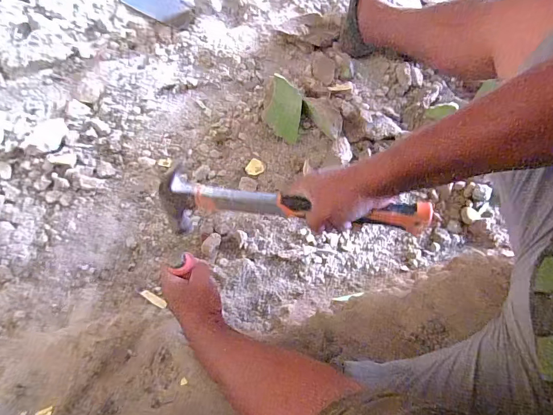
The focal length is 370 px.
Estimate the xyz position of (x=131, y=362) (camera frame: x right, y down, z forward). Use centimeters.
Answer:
(-21.0, 22.5, 54.4)

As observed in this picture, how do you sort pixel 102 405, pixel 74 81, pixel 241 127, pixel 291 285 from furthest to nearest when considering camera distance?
pixel 74 81 → pixel 241 127 → pixel 291 285 → pixel 102 405

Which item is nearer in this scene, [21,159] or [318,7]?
[21,159]

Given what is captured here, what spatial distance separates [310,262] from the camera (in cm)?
70.1

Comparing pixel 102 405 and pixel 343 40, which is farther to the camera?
pixel 343 40

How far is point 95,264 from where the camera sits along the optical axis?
27.97 inches

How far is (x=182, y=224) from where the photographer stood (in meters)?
0.511

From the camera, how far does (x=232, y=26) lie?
910 millimetres

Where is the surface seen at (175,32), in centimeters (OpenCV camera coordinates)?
(-24.3, -42.3, 90.1)

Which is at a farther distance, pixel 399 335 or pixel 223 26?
pixel 223 26

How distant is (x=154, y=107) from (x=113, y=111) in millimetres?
88

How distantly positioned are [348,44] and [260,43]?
20.4 cm

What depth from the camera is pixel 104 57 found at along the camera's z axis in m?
0.898

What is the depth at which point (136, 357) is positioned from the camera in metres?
0.548

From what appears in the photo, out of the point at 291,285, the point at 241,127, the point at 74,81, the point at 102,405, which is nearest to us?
the point at 102,405

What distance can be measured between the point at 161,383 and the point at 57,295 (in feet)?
0.995

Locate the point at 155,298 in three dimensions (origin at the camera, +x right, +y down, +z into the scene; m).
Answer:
(-0.209, 0.158, 0.649)

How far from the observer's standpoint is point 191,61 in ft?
2.830

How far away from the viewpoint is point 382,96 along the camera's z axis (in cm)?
78.4

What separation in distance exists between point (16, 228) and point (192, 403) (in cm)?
49.6

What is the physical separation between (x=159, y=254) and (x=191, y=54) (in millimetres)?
475

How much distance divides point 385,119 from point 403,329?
1.330ft

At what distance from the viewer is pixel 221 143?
0.781 metres
